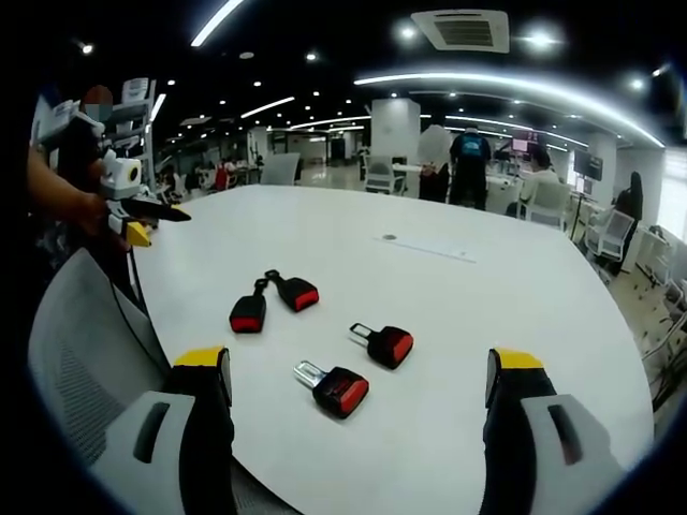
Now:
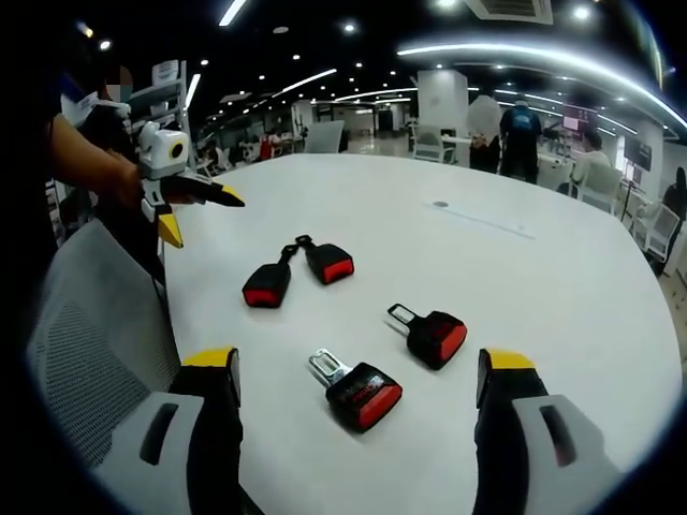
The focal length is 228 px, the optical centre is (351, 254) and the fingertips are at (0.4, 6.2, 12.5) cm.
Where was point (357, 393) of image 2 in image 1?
[336, 387]
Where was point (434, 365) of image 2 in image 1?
[390, 366]
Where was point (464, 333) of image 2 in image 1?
[411, 341]
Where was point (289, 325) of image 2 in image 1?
[271, 345]
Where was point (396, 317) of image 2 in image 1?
[357, 333]
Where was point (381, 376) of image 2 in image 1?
[352, 374]
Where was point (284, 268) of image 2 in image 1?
[261, 299]
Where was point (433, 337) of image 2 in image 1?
[387, 345]
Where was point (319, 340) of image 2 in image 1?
[298, 355]
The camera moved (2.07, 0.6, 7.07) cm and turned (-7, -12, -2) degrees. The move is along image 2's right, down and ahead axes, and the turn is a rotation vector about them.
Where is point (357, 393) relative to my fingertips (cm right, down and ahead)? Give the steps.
In image 1: (336, 387)
Lens distortion: large, but it has little effect on this depth
Corrected for the turn = (336, 387) rotated by (7, 12, 2) degrees = (380, 353)
Disparity in y = 353 - 393 = -40 px
Pixels from centre = 353 - 254 = 99 px
Depth = (focal length * move down - pixels from centre * move ahead) / disparity = (228 * 0.6 - 99 * 7.07) / (-40) = (136.8 - 699.93) / (-40) = -563.13 / (-40) = 14.1 cm
Right of the camera ~ 0.5 cm
Down from the camera ~ 9.9 cm
Offset = (right, down, depth) - fingertips = (0.5, 9.9, 14.1) - (0.4, 6.2, 12.5) = (0.1, 3.7, 1.6) cm
Between the fingers? no
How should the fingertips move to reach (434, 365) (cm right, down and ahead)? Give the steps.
In image 1: (390, 366)
Lens distortion: large, but it has little effect on this depth
Corrected for the turn = (390, 366) rotated by (7, 12, 2) degrees = (435, 340)
Disparity in y = 340 - 365 = -25 px
Pixels from centre = 340 - 254 = 86 px
Depth = (focal length * move down - pixels from centre * move ahead) / disparity = (228 * 0.6 - 86 * 7.07) / (-25) = (136.8 - 608.02) / (-25) = -471.22 / (-25) = 18.8 cm
Right of the camera ~ 7.9 cm
Down from the camera ~ 10.5 cm
Offset = (right, down, depth) - fingertips = (7.9, 10.5, 18.8) - (0.4, 6.2, 12.5) = (7.5, 4.3, 6.3) cm
Between the fingers? no
